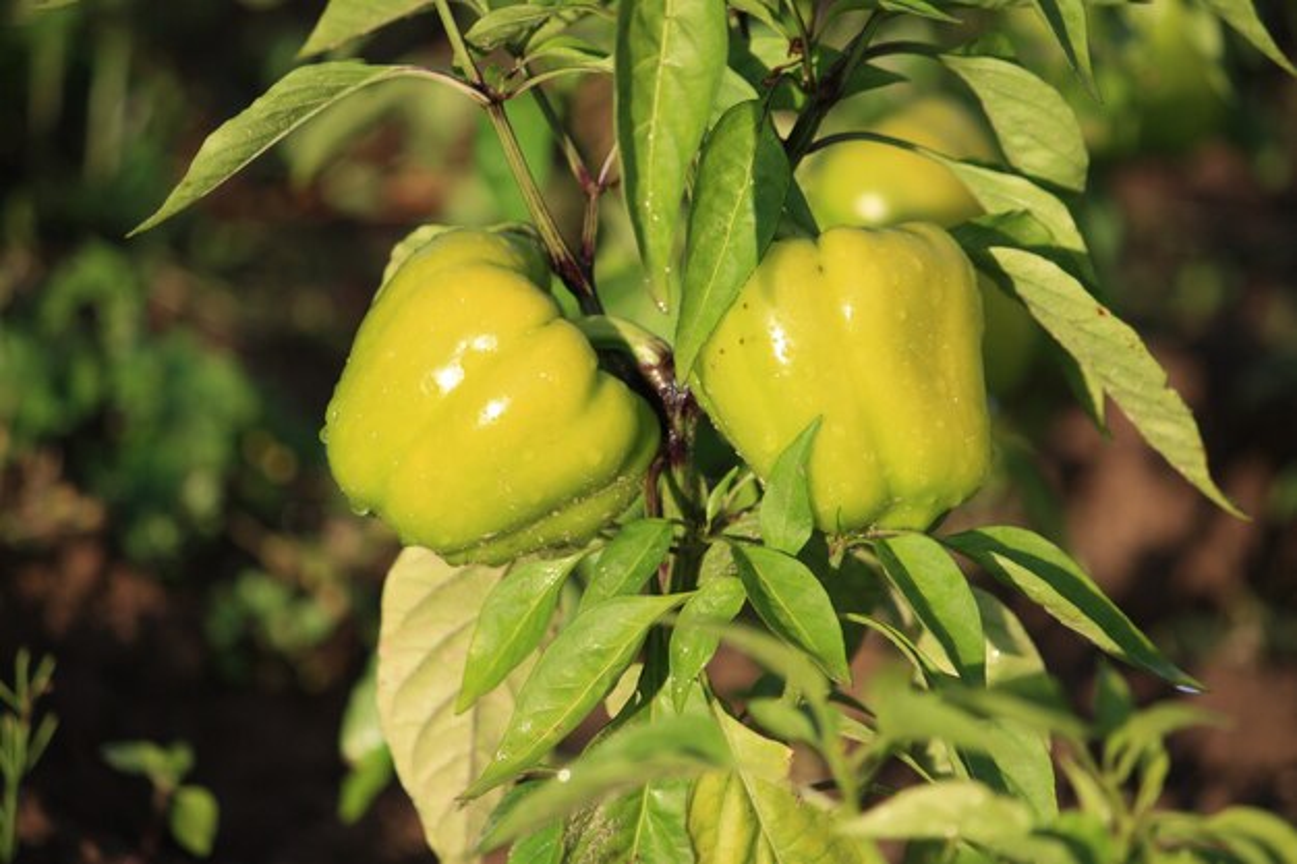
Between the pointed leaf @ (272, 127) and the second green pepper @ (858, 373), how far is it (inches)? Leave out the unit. 6.2
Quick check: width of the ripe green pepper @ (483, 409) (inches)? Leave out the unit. 3.2
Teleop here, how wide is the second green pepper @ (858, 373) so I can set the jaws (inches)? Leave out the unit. 3.1
